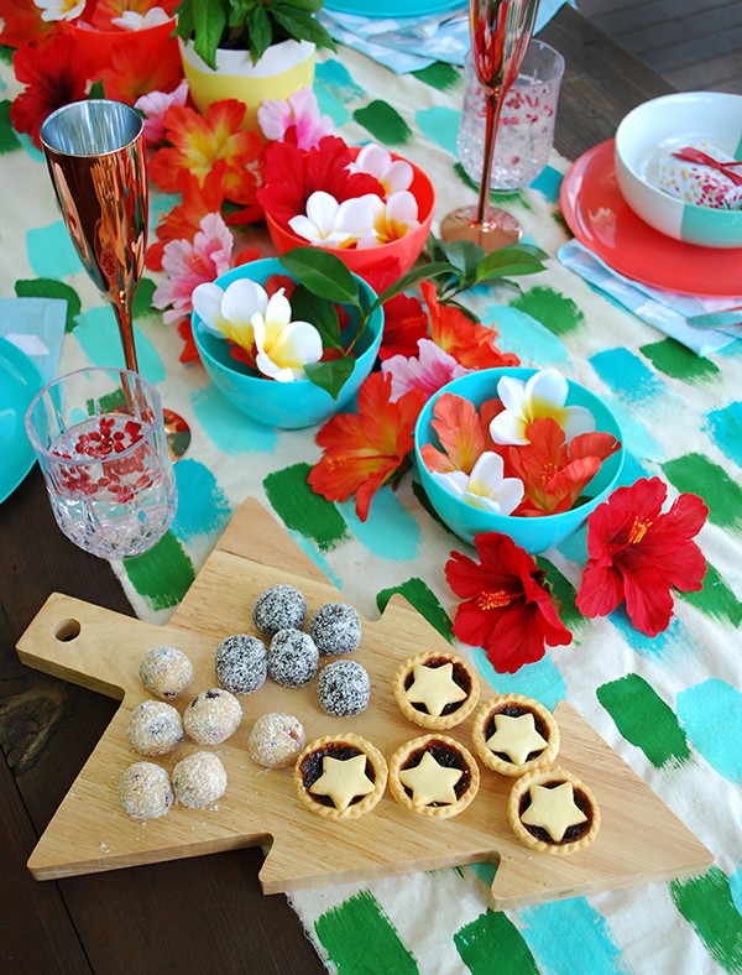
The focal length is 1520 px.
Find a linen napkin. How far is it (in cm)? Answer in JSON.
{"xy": [651, 302], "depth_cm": 108.4}
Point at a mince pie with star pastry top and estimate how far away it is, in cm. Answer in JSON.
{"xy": [553, 812], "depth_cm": 79.3}
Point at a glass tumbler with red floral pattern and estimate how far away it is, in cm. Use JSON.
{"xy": [105, 459], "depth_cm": 83.5}
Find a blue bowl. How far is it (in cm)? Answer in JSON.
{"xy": [516, 525], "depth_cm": 88.4}
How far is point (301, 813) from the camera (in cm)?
80.5
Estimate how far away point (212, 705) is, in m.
0.818
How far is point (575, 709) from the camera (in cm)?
85.6
